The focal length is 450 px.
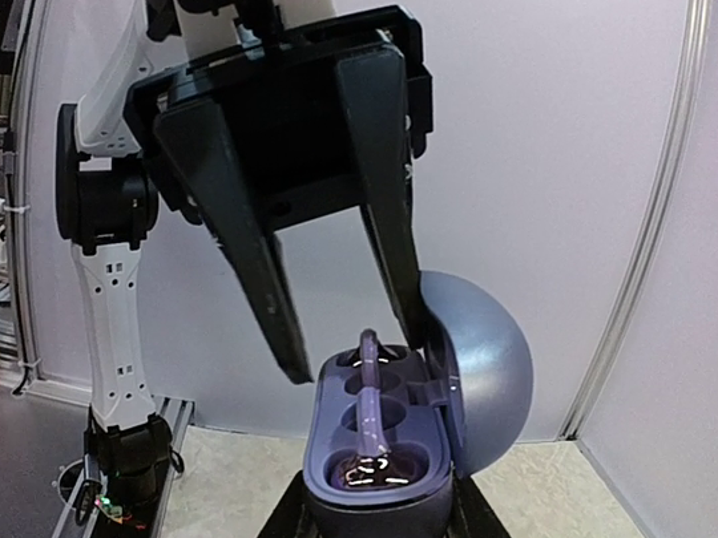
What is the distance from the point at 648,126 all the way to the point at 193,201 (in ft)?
2.558

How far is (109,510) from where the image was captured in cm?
41.8

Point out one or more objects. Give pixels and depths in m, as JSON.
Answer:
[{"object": "domed lid", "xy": [480, 351], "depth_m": 0.072}]

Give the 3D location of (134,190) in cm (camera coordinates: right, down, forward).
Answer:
(-20.6, -7.1, 37.9)

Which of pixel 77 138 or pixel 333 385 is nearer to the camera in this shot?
pixel 333 385

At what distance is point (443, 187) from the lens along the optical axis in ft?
2.064

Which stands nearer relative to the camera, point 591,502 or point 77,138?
point 77,138

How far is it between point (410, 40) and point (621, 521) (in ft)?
2.526

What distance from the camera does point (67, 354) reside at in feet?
2.091

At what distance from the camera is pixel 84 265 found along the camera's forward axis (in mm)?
364

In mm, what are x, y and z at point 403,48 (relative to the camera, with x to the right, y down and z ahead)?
(14, -72, 136)

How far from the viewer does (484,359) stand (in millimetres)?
70

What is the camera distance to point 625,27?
57.1cm

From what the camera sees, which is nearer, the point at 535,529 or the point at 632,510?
the point at 535,529

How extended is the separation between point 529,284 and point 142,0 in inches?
25.94

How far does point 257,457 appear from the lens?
2.030 ft

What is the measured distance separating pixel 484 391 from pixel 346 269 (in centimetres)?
58.5

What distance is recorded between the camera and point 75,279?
599 millimetres
